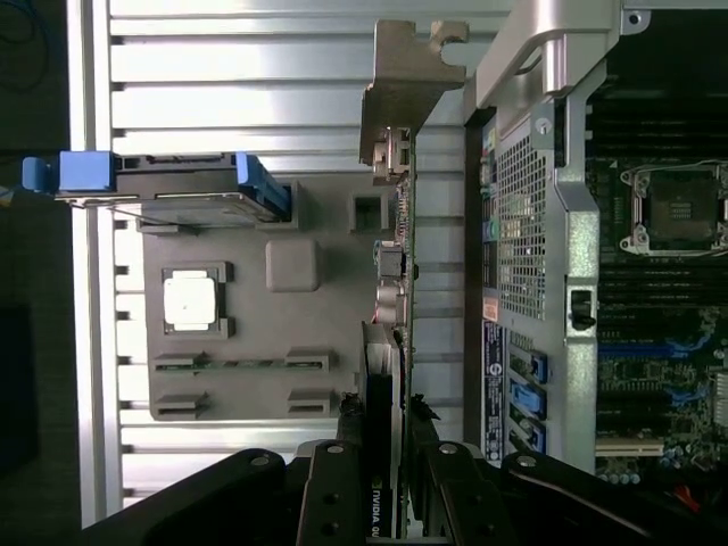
Question: In this picture, how far from the camera is the surface at (50, 441)? I need it in centimeters. Format: JSON
Answer: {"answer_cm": 125}

Question: Tell me the distance from the viewpoint to the open computer case located at (546, 171). I need it in centimeters. Format: JSON
Answer: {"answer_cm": 25}

Question: Camera-wise, the surface at (18, 463) or the surface at (547, 34), which is closer? Format: JSON
Answer: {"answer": "surface at (547, 34)"}

Question: Is the surface at (418, 217) nearer the camera than the surface at (537, 270), or is it the reverse? Format: JSON
Answer: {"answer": "surface at (537, 270)"}

Question: The surface at (469, 377) is how far from the camera? I need it in centimeters. Format: JSON
Answer: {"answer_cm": 38}

Question: Could you estimate how far the surface at (603, 405) is from the camera? I need it in centimeters. Format: JSON
Answer: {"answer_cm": 37}

